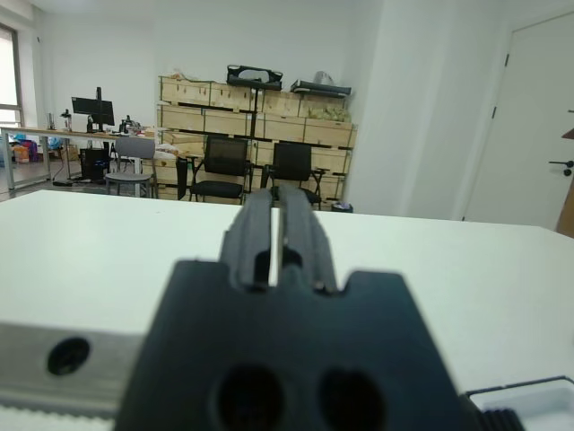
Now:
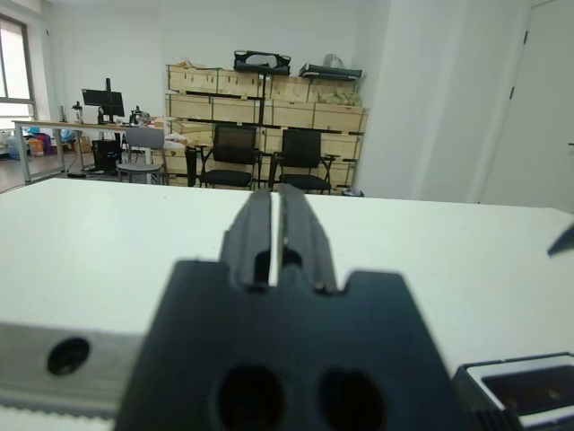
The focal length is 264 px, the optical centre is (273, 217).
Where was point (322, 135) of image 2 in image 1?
[312, 149]
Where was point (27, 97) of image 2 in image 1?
[14, 103]
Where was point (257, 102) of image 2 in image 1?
[249, 116]
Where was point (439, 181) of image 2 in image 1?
[425, 196]
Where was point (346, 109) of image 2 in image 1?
[336, 124]
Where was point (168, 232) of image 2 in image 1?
[162, 249]
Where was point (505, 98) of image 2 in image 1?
[487, 117]
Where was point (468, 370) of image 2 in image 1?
[471, 397]
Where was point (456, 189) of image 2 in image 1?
[442, 204]
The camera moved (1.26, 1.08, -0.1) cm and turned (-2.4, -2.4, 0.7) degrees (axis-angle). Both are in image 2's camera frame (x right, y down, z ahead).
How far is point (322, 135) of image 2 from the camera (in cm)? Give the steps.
Match in image 1: (312, 149)
Lens distortion: small
With the camera's turn undone = (312, 149) rotated by (2.4, 2.4, -0.7) degrees = (323, 136)
Parallax in x = 323 − 322 = 1 px, too small to triangulate
Depth ≈ 267.2 cm
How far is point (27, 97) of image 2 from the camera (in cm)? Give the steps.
Match in image 1: (14, 103)
Lens distortion: too large to triangulate
Depth ≈ 378.8 cm
